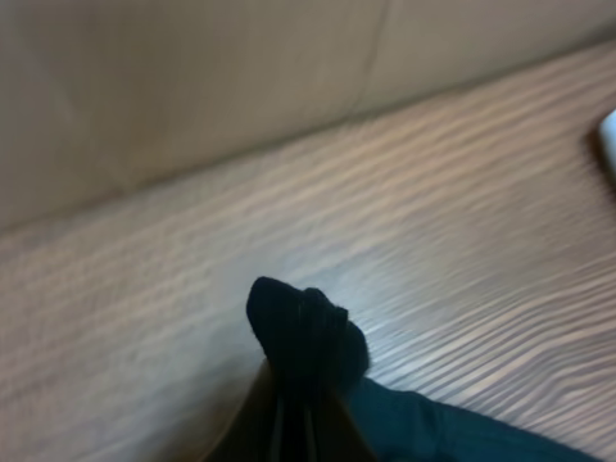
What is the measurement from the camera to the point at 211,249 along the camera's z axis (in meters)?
0.213

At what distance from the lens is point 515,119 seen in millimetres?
258

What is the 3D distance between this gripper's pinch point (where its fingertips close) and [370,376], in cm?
10.9

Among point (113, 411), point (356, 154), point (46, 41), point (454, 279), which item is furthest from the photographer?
point (356, 154)

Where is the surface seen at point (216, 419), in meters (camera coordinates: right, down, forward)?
(-0.041, 0.083, 0.183)

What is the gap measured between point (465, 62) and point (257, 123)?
135mm

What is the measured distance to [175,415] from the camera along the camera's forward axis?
182 mm

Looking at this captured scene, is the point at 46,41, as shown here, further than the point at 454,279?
No

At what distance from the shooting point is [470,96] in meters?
0.262

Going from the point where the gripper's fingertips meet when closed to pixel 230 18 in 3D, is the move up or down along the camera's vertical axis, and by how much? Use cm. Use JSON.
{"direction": "up", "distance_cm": 11.4}

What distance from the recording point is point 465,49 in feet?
0.799

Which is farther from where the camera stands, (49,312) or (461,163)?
(461,163)

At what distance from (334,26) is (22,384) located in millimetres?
212

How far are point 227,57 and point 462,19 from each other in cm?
12.7

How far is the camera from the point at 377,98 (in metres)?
0.247

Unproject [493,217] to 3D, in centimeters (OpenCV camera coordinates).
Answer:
(10.2, -0.7, 23.1)

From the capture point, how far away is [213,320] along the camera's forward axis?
19.9 cm

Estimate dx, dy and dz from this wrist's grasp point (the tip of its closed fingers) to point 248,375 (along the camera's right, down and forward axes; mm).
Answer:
(-24, 32, 96)

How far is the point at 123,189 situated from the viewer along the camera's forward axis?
219 mm

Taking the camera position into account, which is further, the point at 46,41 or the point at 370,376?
the point at 370,376

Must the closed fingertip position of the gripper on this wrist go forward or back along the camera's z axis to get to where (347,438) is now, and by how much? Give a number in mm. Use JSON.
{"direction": "back", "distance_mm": 35}

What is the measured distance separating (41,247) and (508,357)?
0.782 ft

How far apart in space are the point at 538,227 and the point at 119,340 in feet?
0.735

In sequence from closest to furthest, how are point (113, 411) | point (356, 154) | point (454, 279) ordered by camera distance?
point (113, 411) → point (454, 279) → point (356, 154)

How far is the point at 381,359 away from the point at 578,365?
0.096 metres

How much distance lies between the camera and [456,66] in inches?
10.02

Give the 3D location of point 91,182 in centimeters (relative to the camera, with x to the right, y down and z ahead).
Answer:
(-10.8, -2.4, 20.5)
